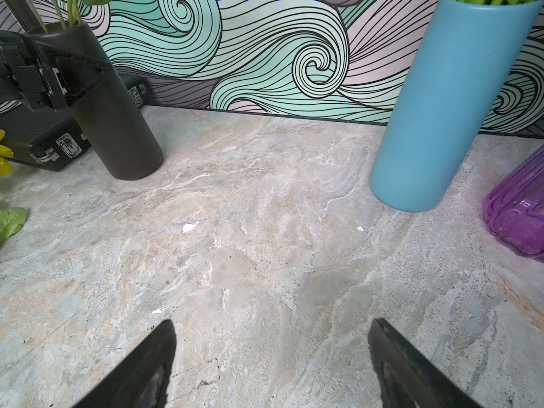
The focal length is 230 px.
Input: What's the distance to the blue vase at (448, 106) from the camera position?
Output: 23.3 cm
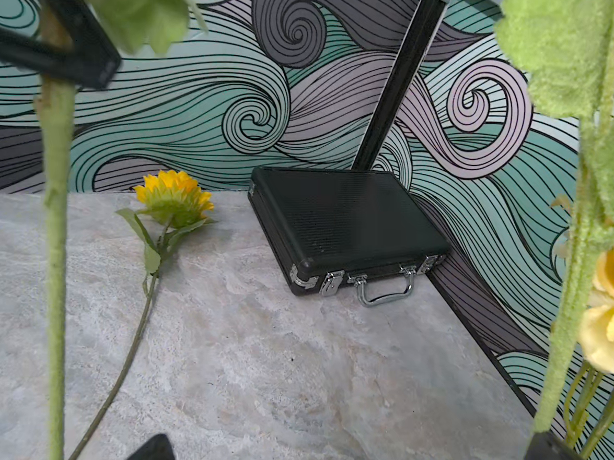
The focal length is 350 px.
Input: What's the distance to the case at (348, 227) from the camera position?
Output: 54.4 cm
